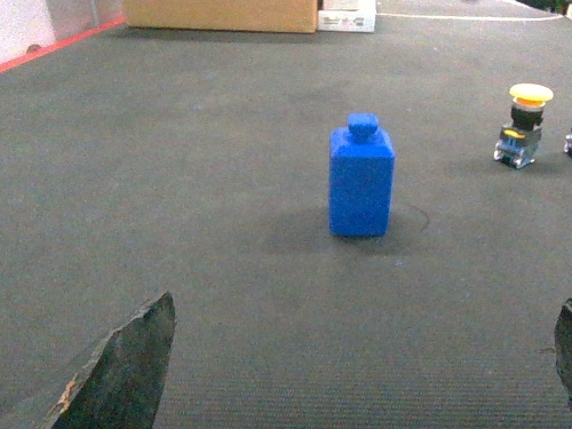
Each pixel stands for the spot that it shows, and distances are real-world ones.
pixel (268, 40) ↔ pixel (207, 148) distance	598 millimeters
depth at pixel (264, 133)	559 millimeters
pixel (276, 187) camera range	440 millimeters
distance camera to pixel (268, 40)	1032 millimeters
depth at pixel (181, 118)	607 millimeters
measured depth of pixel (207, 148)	524 millimeters
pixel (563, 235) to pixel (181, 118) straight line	459 millimeters
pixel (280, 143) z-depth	530 millimeters
